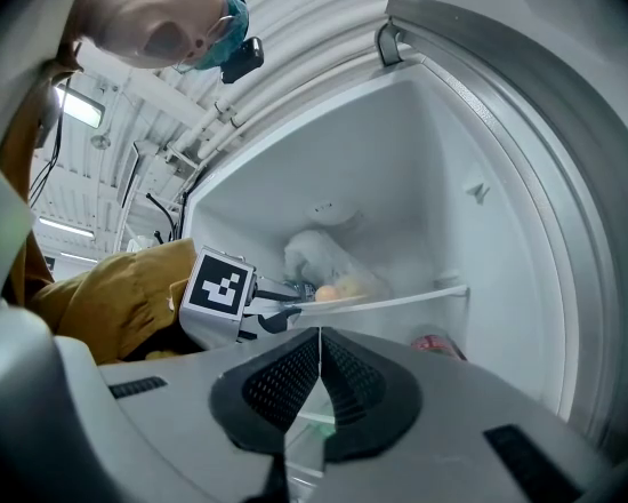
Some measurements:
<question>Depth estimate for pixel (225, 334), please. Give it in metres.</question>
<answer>Roughly 0.134 metres.</answer>
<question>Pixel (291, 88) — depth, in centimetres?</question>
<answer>I'd say 86.1 centimetres.</answer>
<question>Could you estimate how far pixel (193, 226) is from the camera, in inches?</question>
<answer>Its depth is about 11.6 inches.</answer>
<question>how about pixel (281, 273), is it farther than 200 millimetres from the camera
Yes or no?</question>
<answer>Yes</answer>
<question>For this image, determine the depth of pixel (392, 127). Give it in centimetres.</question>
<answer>The depth is 18.2 centimetres.</answer>
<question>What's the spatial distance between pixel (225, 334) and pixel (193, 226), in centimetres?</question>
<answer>Looks like 25.2 centimetres.</answer>
